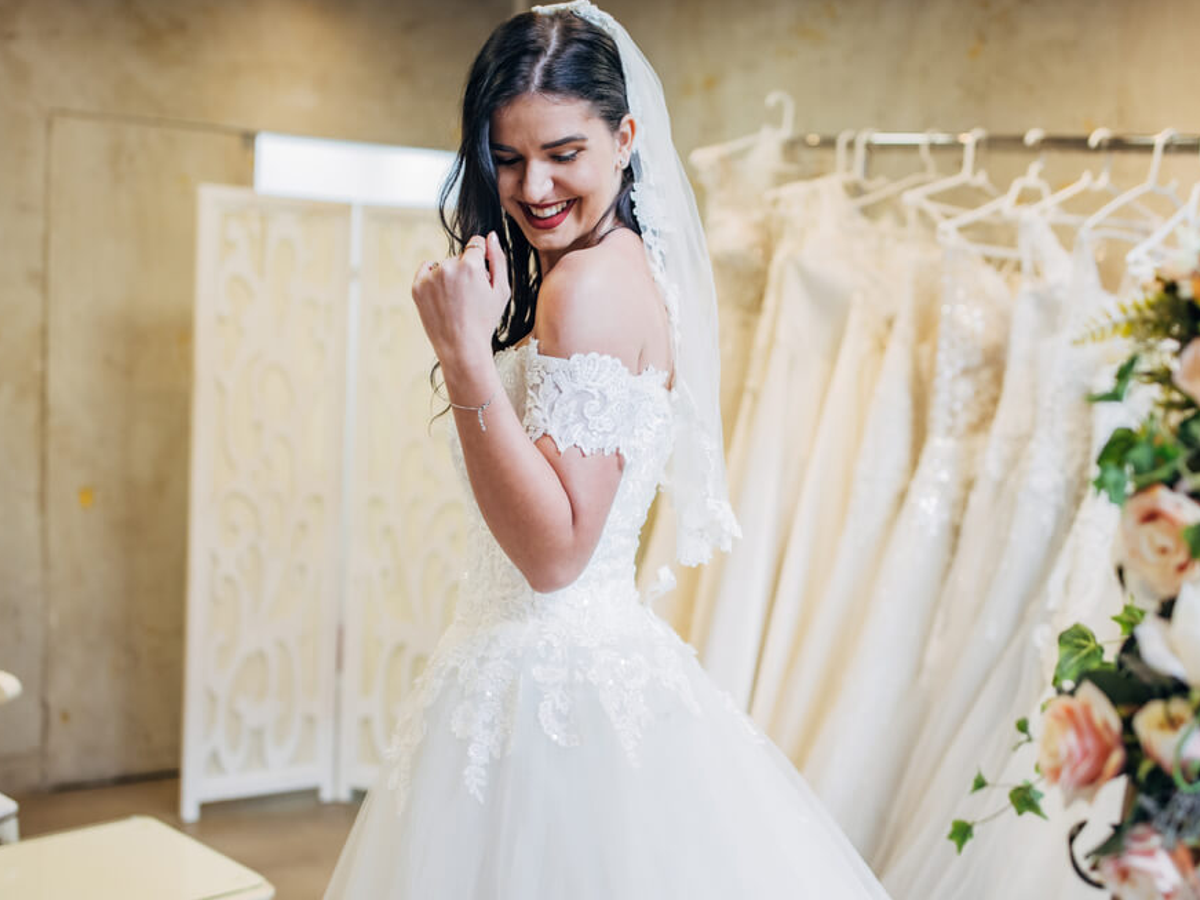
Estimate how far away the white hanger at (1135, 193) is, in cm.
277.7
